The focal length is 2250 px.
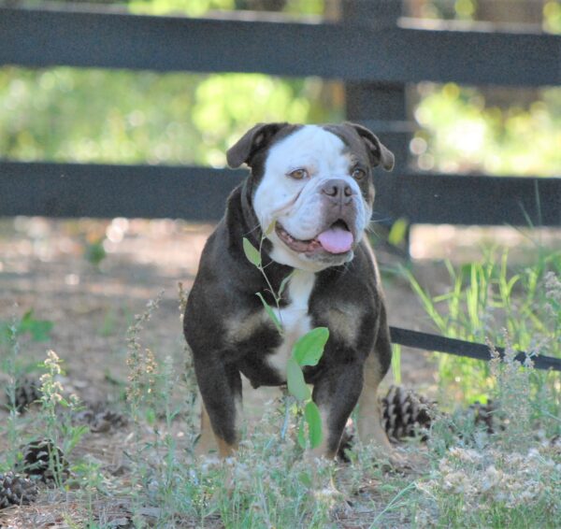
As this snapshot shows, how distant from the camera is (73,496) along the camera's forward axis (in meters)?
5.95

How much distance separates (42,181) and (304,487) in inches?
232

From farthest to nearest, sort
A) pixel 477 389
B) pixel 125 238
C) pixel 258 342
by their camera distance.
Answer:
pixel 125 238, pixel 477 389, pixel 258 342

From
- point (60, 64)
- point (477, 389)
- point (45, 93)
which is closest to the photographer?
point (477, 389)

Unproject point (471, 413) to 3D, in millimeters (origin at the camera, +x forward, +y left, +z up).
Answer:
(6488, -551, -430)

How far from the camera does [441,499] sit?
16.2 feet

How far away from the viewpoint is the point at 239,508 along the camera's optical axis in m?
5.34

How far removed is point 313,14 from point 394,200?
10363mm

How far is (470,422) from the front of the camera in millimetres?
6254

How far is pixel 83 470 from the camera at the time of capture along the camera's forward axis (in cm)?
591

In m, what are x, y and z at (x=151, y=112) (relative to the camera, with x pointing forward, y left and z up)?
(21.25, 1.21, 1.43)

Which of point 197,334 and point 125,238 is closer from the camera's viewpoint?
point 197,334

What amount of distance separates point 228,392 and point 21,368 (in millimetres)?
2414

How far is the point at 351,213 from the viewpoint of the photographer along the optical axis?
234 inches

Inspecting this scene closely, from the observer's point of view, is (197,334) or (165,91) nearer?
(197,334)

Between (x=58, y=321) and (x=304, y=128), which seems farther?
(x=58, y=321)

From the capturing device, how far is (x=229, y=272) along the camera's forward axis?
614cm

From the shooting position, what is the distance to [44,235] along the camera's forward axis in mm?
17250

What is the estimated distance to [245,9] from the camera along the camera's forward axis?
21.4 m

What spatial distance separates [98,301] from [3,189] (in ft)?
4.34

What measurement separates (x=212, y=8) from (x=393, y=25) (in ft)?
28.4

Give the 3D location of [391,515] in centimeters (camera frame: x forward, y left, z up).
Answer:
(566, -28, -63)

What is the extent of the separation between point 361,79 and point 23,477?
17.7 feet
